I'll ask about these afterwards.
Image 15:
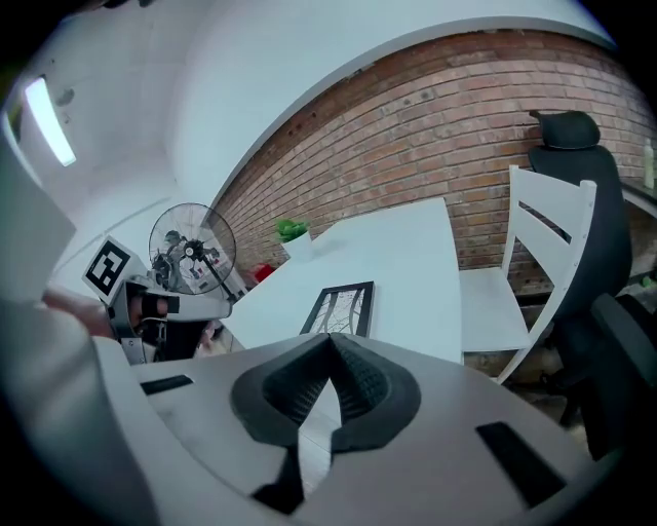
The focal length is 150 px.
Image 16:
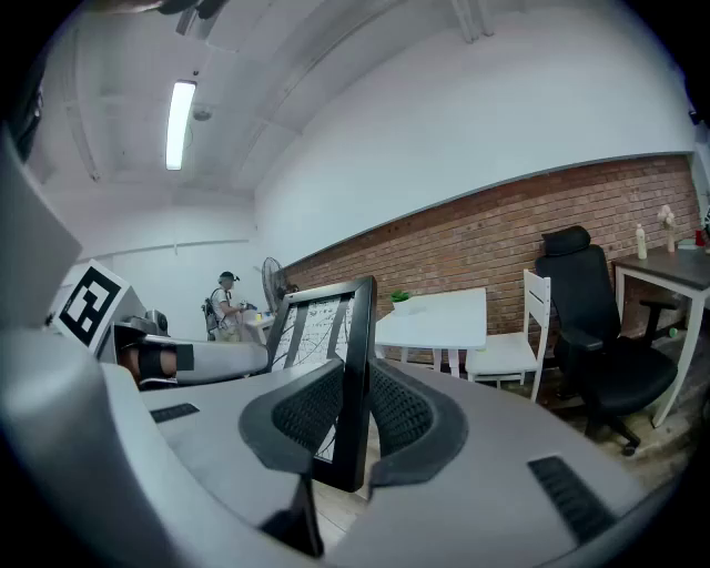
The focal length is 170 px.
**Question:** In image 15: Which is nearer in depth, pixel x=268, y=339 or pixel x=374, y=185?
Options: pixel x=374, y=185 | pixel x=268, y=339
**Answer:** pixel x=268, y=339

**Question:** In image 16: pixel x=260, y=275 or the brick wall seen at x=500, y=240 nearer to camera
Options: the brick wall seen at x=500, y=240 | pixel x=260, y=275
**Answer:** the brick wall seen at x=500, y=240

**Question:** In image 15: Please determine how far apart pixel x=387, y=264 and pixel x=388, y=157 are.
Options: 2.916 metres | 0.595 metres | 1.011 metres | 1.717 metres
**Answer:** 0.595 metres

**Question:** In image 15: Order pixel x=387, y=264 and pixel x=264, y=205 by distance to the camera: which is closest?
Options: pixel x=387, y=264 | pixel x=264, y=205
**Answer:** pixel x=387, y=264

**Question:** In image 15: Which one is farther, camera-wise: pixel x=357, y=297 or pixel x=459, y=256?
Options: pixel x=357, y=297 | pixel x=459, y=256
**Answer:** pixel x=459, y=256

